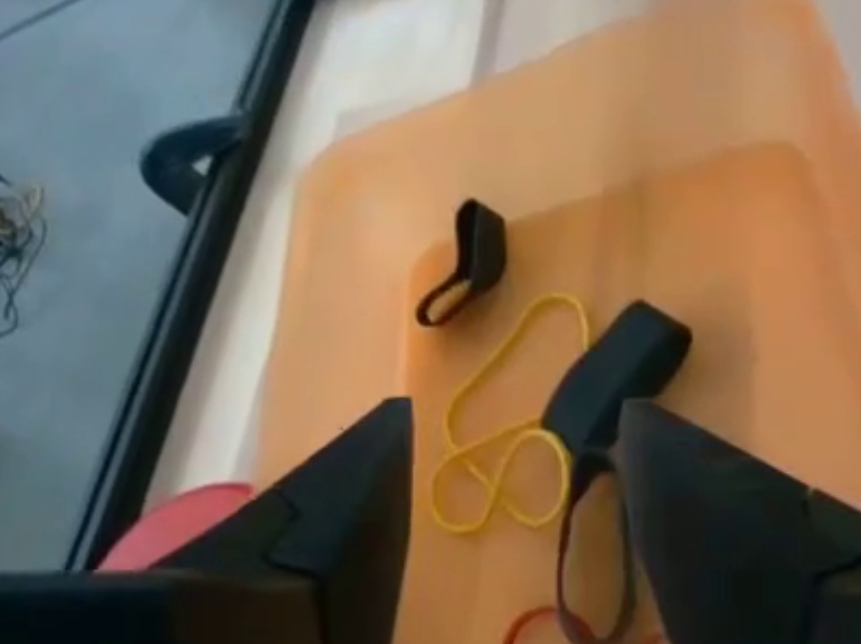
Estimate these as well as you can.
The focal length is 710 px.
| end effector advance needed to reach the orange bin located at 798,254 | 13cm. |
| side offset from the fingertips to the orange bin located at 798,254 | 10cm to the right. |
